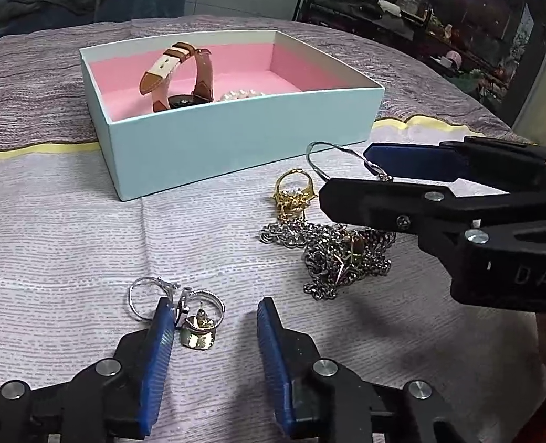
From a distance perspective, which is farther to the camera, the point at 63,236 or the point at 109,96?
the point at 109,96

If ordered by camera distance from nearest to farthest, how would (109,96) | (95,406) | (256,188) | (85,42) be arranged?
(95,406), (256,188), (109,96), (85,42)

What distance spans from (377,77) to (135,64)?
31.1 centimetres

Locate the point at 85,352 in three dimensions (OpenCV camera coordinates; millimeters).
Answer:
(-68, 50, 98)

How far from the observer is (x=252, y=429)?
9.6 cm

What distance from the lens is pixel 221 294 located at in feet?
0.439

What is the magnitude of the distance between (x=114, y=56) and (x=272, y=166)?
0.549ft

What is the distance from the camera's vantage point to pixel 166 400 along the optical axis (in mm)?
96

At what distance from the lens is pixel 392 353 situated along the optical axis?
0.128m

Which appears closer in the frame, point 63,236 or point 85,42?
point 63,236

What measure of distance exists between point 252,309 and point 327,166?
0.121 m

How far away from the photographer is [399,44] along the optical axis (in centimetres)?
79.4

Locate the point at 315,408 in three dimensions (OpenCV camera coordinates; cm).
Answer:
(1.2, 4.3, 6.6)

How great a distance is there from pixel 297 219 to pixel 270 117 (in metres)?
0.060

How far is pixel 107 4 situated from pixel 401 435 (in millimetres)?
1048

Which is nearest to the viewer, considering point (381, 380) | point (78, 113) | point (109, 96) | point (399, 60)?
point (381, 380)

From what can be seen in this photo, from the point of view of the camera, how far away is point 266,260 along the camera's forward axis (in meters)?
0.152

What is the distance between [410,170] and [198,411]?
15.2 cm

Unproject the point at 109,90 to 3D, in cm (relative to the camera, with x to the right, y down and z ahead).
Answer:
(-13.9, -11.8, 24.1)

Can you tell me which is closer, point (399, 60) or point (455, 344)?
point (455, 344)

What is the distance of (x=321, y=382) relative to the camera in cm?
7.1

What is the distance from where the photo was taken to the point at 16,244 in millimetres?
118

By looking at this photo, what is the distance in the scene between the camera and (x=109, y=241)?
0.137 metres
